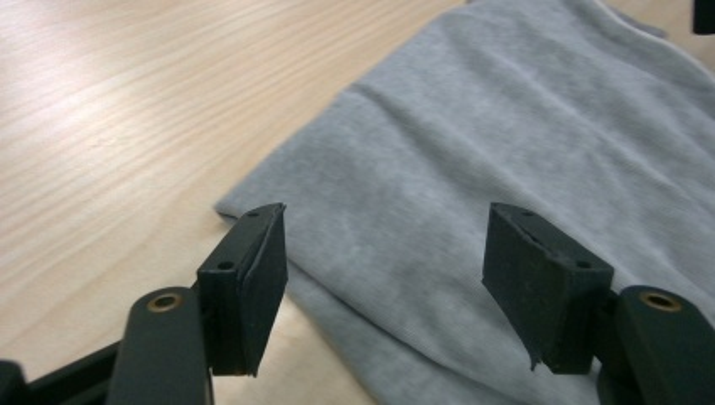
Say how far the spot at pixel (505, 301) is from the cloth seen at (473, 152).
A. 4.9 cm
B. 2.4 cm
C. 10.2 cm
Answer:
C
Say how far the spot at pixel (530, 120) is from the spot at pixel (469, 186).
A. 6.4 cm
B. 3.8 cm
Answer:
A
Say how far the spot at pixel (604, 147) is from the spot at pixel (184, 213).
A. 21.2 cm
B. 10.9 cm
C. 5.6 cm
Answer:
A
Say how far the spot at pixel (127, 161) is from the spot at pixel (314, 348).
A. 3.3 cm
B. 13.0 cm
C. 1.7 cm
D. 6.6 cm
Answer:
B
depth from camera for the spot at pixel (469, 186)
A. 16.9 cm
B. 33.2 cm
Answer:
A
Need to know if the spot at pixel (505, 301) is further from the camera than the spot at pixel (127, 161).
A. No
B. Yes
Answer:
A
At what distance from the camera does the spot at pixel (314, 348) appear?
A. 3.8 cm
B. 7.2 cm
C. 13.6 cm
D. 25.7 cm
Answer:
C
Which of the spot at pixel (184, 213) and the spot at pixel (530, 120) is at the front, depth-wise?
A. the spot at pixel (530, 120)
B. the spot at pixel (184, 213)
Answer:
B
